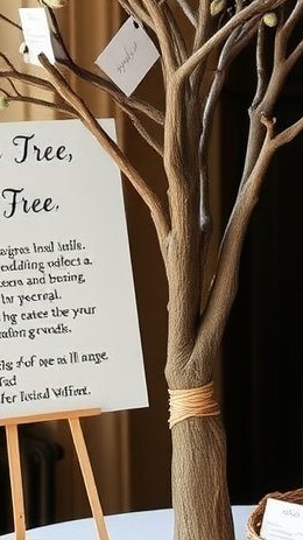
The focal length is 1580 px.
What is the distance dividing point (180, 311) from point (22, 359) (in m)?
0.20

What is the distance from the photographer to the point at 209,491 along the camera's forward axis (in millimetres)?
1960

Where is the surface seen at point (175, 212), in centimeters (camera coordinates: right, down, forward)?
(3, -7, 193)

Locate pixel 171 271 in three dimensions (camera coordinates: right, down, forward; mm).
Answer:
(25, 1, 1959)

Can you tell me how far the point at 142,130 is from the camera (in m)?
1.97

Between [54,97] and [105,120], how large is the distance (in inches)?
36.2

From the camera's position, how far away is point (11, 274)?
196 centimetres

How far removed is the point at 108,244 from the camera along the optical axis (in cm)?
201

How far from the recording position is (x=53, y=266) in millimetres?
1978

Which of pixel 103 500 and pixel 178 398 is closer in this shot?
pixel 178 398

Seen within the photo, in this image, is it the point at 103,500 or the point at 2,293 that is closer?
the point at 2,293

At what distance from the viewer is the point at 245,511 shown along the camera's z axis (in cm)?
213

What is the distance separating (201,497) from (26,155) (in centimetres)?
47

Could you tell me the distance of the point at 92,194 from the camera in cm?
200

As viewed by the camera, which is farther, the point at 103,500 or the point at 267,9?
the point at 103,500

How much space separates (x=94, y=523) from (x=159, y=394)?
48.5 inches

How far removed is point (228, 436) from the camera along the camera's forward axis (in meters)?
3.36

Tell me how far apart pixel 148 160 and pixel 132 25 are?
3.86 ft

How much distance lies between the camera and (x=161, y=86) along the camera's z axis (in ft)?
10.4

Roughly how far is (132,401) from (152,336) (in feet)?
3.90

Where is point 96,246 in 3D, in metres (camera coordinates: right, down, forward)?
(-0.07, -0.03, 2.00)
